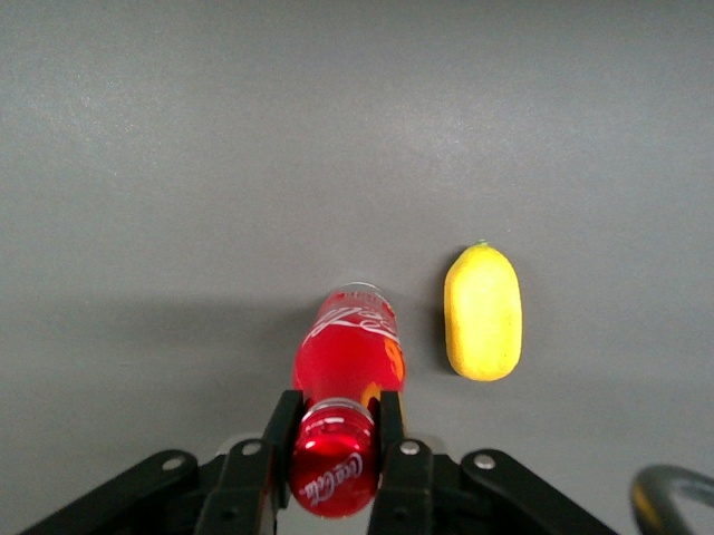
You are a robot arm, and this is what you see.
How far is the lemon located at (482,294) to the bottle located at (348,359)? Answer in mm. Somewhere around 120 mm.
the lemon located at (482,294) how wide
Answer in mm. It measures about 46 mm.
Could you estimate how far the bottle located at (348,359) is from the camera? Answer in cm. It's 16.8 cm away.
